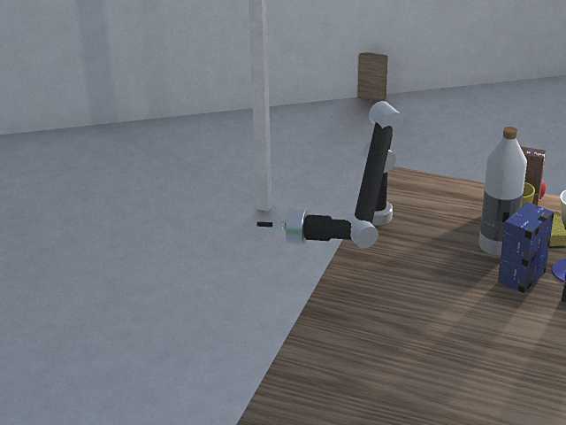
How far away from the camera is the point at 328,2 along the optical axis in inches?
192.55

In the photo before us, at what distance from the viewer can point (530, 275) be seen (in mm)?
2413

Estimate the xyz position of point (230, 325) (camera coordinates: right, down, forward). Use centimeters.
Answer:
(-18.4, 39.4, 379.7)

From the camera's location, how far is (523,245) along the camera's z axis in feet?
7.746

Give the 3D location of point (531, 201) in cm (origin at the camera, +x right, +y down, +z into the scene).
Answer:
(58.5, -2.6, 256.4)

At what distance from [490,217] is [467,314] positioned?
10.26 inches

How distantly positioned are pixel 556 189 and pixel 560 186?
27mm

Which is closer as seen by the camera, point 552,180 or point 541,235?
point 541,235

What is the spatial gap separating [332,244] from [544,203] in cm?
154.4

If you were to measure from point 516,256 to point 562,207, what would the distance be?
0.932ft

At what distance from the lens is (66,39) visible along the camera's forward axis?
15.603ft

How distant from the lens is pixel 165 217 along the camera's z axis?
14.319 feet

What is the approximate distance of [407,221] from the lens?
8.739 feet

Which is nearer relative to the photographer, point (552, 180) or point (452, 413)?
point (452, 413)

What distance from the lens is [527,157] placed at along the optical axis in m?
2.579

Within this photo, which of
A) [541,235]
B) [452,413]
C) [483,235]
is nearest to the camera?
[452,413]

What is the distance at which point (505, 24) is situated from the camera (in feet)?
16.801
